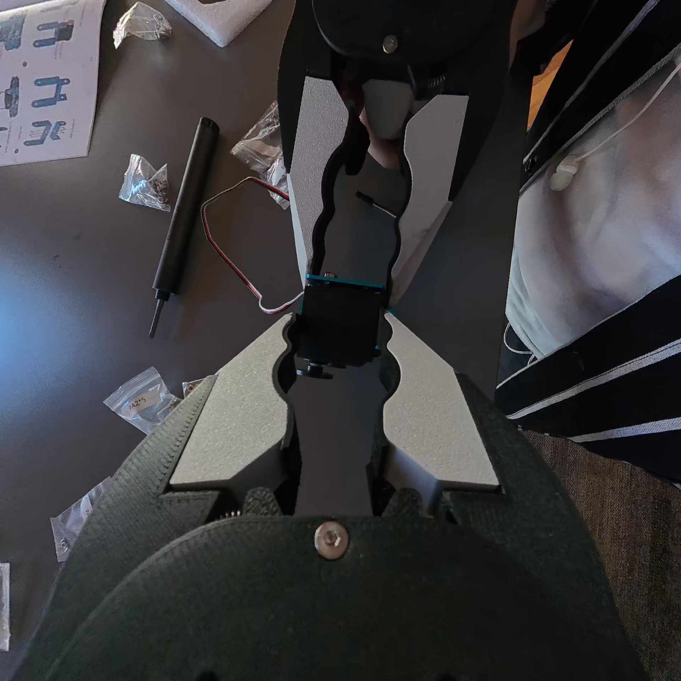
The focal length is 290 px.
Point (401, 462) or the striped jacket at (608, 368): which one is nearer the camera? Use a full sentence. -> Looking at point (401, 462) and the striped jacket at (608, 368), what sits nearer the lens is point (401, 462).
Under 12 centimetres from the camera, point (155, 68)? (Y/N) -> N
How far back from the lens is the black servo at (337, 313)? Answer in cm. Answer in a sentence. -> The distance from the camera to the black servo at (337, 313) comes out to 14.6 centimetres.
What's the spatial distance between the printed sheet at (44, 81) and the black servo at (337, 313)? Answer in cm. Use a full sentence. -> The distance of the printed sheet at (44, 81) from the black servo at (337, 313) is about 43.7 centimetres.
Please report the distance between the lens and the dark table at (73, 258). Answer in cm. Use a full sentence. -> The estimated depth of the dark table at (73, 258) from the camera is 26.6 centimetres.
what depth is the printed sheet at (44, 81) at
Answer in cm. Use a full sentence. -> The camera is separated from the printed sheet at (44, 81) by 30.3 centimetres.
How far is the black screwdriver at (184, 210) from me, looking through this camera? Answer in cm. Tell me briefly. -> The black screwdriver at (184, 210) sits 23.5 centimetres from the camera.
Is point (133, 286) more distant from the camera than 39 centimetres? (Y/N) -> N
